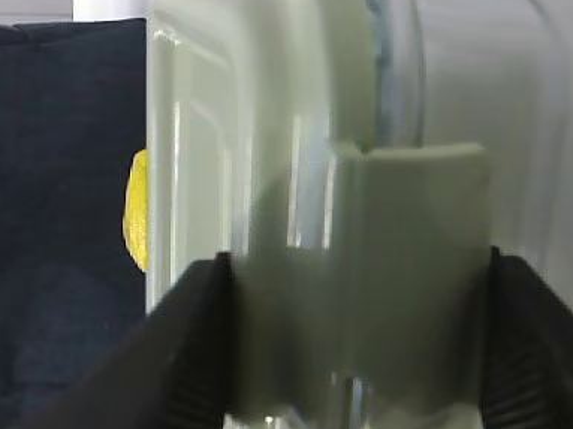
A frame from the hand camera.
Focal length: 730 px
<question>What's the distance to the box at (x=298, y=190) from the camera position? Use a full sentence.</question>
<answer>In this image, the depth of the box at (x=298, y=190) is roughly 10.0 cm.</answer>
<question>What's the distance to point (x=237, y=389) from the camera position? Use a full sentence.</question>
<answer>In this image, the depth of point (x=237, y=389) is roughly 11.6 cm.</answer>
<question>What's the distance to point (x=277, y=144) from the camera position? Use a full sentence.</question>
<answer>In this image, the depth of point (x=277, y=144) is roughly 10.3 cm.</answer>
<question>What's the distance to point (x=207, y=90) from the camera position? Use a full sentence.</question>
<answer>In this image, the depth of point (x=207, y=90) is roughly 13.6 cm.</answer>
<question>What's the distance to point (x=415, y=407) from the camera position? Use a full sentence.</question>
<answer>In this image, the depth of point (x=415, y=407) is roughly 10.7 cm.</answer>
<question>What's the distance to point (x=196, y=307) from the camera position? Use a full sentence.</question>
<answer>In this image, the depth of point (x=196, y=307) is roughly 9.9 cm.</answer>
